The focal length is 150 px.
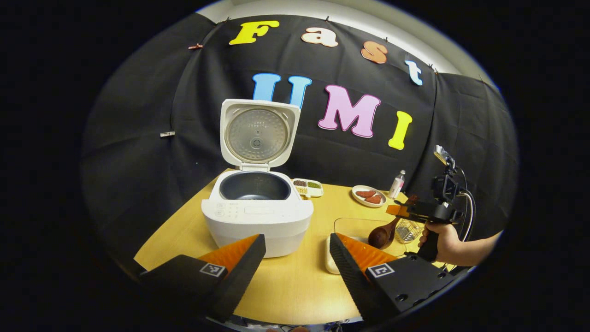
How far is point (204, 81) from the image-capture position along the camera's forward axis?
626 millimetres

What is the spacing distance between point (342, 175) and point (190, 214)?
0.85 m

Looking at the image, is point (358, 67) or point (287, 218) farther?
point (358, 67)

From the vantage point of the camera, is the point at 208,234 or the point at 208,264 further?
the point at 208,234

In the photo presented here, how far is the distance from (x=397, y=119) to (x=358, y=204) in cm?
68.4

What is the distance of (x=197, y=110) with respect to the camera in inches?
27.69

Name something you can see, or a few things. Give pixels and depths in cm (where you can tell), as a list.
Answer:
- yellow tabletop (295, 286)
- clear rectangular container (364, 225)
- rice cooker (256, 216): 23.7 cm
- wooden spoon (382, 235): 32.1 cm
- wire chopstick holder (408, 230)

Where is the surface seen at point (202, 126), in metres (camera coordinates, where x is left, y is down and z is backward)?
(0.578, -0.303, -0.753)

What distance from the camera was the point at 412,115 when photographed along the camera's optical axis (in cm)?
72.4

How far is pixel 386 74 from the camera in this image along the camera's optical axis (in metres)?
0.62

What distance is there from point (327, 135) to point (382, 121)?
381 millimetres

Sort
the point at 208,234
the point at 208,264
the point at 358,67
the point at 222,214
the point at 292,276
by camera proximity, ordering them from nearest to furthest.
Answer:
1. the point at 208,264
2. the point at 222,214
3. the point at 292,276
4. the point at 208,234
5. the point at 358,67

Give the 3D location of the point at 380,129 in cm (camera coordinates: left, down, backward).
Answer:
(-53.7, -28.2, -78.1)

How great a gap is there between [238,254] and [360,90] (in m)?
0.95

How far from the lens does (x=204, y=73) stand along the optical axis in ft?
1.96

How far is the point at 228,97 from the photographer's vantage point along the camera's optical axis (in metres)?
0.71

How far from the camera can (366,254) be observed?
90 millimetres

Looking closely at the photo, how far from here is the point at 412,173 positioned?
90.4 centimetres
